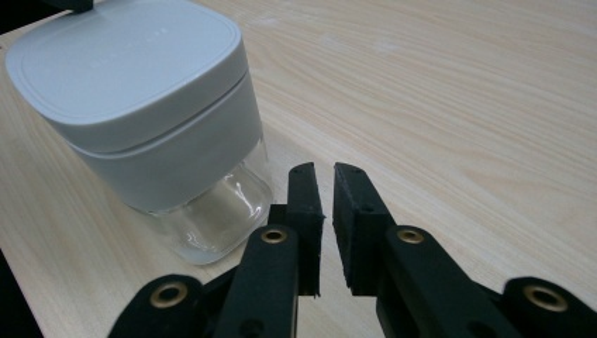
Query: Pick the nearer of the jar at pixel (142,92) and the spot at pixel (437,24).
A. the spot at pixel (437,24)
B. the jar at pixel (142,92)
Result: B. the jar at pixel (142,92)
